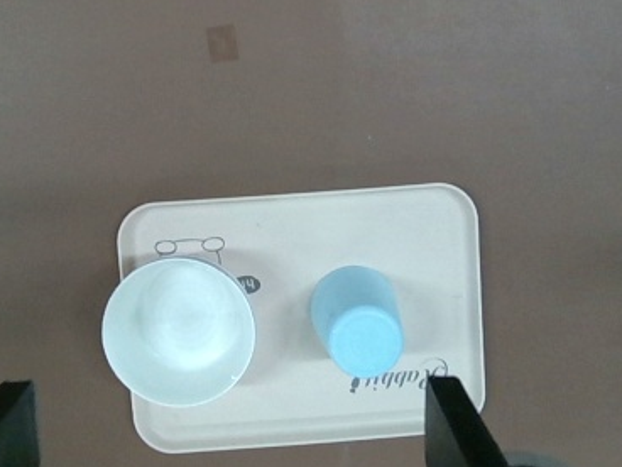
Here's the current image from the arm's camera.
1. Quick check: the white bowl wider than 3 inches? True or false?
True
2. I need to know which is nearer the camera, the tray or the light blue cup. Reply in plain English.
Of the light blue cup and the tray, the one nearer the lens is the light blue cup.
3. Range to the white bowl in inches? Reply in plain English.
From the viewpoint of this photo, the white bowl is 21.7 inches away.
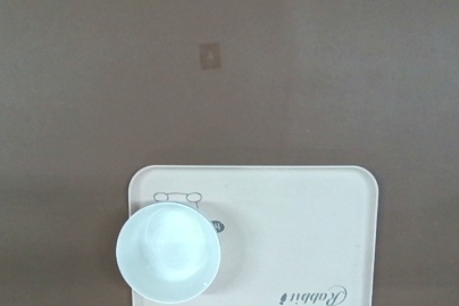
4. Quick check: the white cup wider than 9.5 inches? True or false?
False
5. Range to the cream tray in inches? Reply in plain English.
From the viewpoint of this photo, the cream tray is 21.8 inches away.
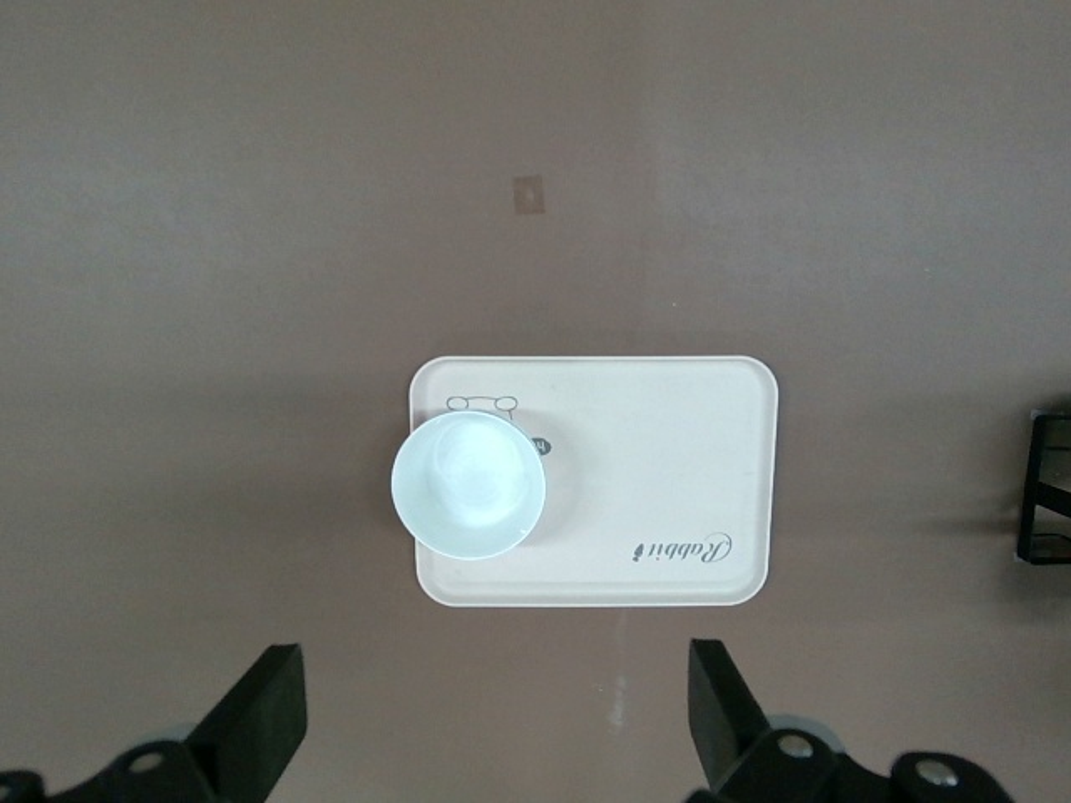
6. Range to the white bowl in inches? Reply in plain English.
From the viewpoint of this photo, the white bowl is 21.4 inches away.
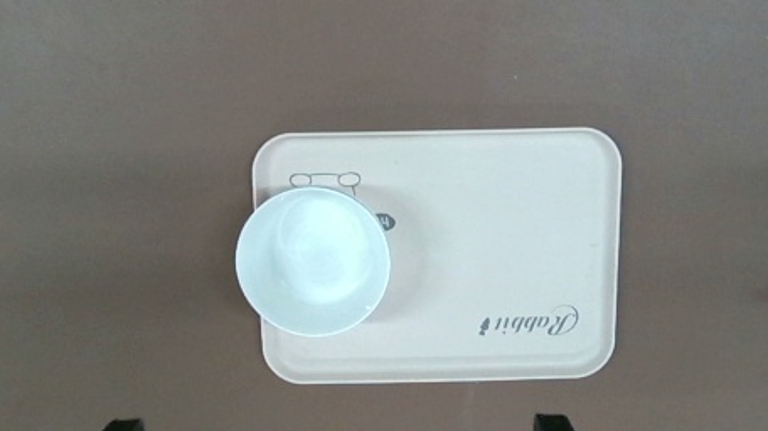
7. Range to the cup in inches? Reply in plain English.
From the viewpoint of this photo, the cup is 21.5 inches away.
